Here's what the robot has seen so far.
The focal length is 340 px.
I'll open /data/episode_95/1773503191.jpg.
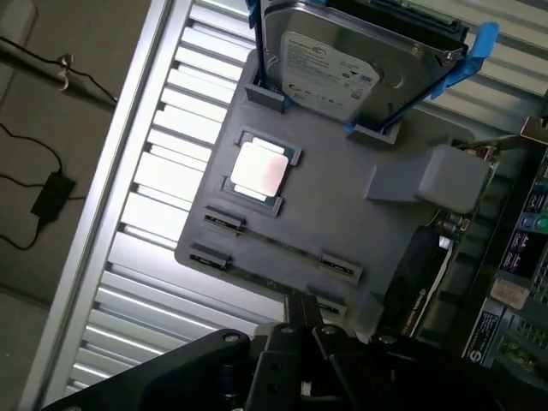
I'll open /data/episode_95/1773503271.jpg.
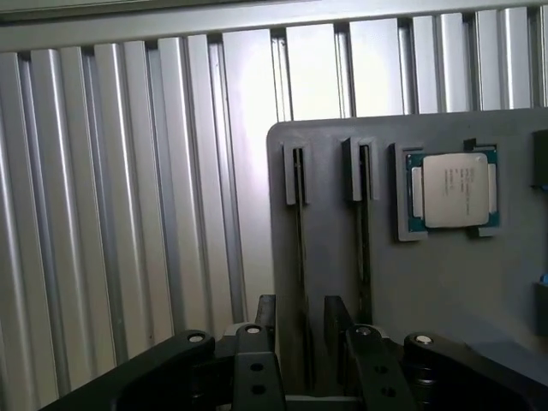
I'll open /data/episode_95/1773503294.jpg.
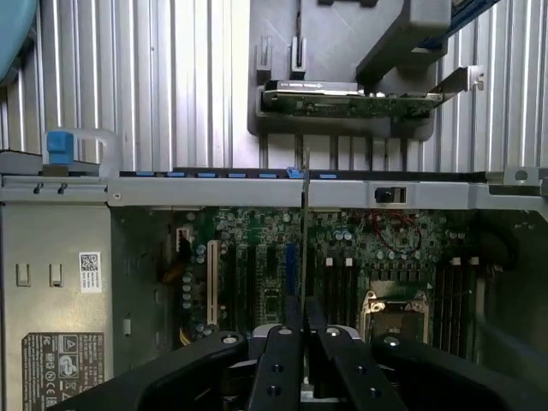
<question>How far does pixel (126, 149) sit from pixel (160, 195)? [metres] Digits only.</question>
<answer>0.195</answer>
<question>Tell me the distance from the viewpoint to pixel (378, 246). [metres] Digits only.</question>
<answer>0.365</answer>
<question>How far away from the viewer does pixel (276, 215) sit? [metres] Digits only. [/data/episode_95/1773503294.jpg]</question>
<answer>0.359</answer>
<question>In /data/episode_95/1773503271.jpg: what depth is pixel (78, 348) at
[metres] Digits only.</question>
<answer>0.217</answer>
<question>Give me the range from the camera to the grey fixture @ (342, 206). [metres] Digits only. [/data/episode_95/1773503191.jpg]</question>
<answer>0.304</answer>
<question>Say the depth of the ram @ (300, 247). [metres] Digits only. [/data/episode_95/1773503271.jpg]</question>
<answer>0.207</answer>
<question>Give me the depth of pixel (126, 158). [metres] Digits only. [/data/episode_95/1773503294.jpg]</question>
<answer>0.366</answer>
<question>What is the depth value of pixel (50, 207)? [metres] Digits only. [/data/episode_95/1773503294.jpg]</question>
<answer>0.204</answer>
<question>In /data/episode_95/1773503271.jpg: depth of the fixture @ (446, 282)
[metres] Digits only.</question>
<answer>0.208</answer>
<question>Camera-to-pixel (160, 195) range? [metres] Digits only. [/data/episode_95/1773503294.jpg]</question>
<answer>0.203</answer>
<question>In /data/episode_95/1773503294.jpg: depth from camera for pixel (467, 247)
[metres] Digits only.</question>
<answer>0.369</answer>
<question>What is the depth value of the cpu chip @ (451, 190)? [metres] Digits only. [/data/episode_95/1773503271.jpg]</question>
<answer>0.192</answer>
